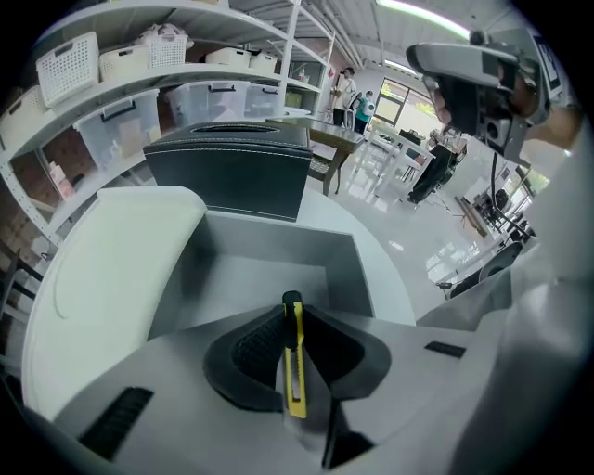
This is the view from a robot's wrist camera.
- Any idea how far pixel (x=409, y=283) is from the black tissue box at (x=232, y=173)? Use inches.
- Roughly 58.6 inches.
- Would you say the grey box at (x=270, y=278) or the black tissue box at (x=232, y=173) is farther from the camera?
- The grey box is farther.
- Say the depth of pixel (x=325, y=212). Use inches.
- Looks like 8.7 inches.
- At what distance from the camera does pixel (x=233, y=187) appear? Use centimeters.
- It's roughly 14.3 centimeters from the lens.
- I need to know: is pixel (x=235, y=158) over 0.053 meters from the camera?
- yes
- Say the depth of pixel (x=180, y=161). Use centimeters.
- It's about 12.0 centimeters away.
